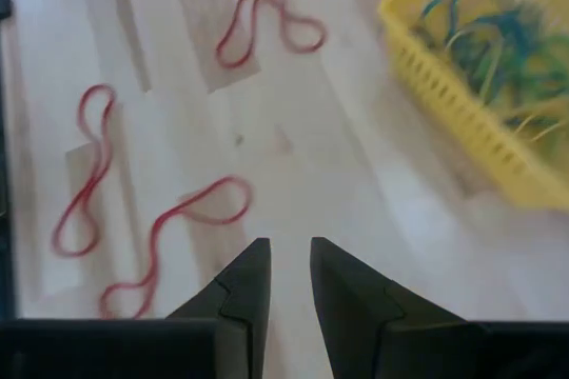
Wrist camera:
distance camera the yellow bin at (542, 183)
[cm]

16

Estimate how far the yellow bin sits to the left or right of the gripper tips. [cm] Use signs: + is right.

+12

